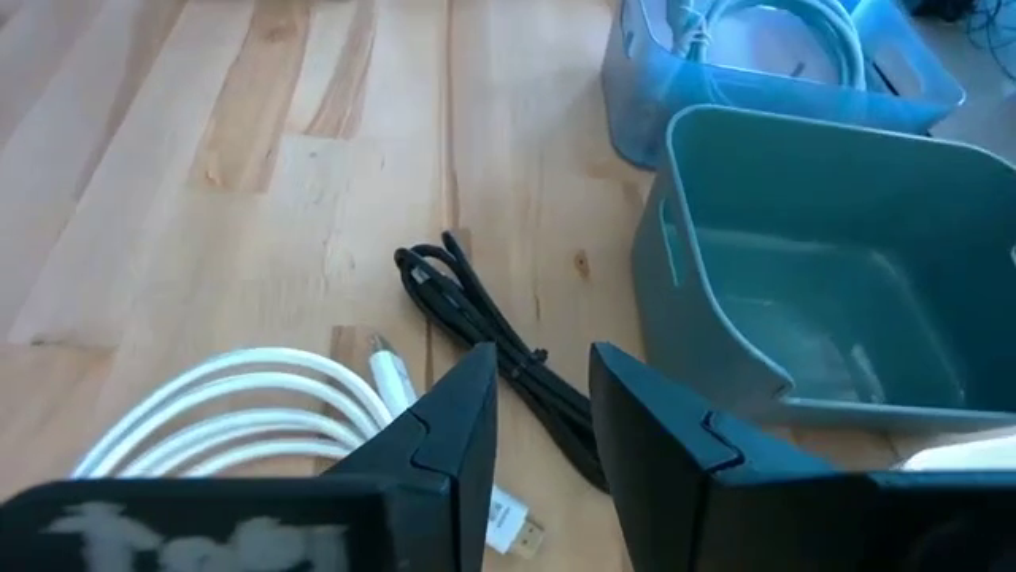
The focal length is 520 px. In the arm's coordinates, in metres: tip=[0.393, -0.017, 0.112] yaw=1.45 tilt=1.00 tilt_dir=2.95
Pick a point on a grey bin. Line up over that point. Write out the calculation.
Grey bin: pixel (823, 255)
Going straight down, the gripper lands at: (499, 505)
Offset right in the image ≈ 0.203 m
Offset up in the image ≈ 0.159 m
Image right, in the arm's axes = (cos(yaw), sin(yaw)) = (cos(1.45), sin(1.45)) = (0.121, 0.993)
Image up, in the arm's axes = (-sin(yaw), cos(yaw)) = (-0.993, 0.121)
Move = offset right × image right + offset up × image up = 0.203 × (0.121, 0.993) + 0.159 × (-0.993, 0.121) = (-0.133, 0.221) m
Goal = tip + move = (0.393, -0.017) + (-0.133, 0.221) = (0.260, 0.204) m
Distance to move = √((-0.133)² + 0.221²) = 0.258 m
Lined up before moving (within 0.02 m)? 0.258 ≥ 0.02, so no
